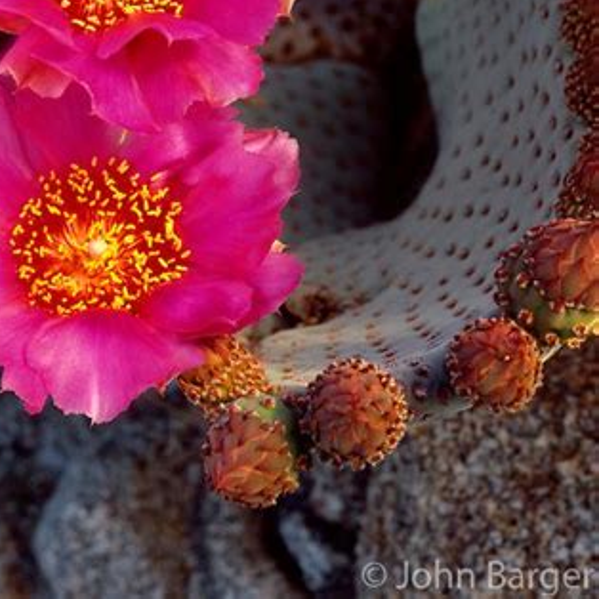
Work out how far the flower petal at x=105, y=361 is from the camera's viewpoint. (Unit: millimeters) Leave out the unit.
Answer:
354
How long is the ruffled pink petal at x=138, y=75? (Unit: millimeters) Leave out the unit.
Answer:
39
Let me know the depth of the ruffled pink petal at x=138, y=75. (Unit: millimeters) Leave out the unit.
Answer:
357
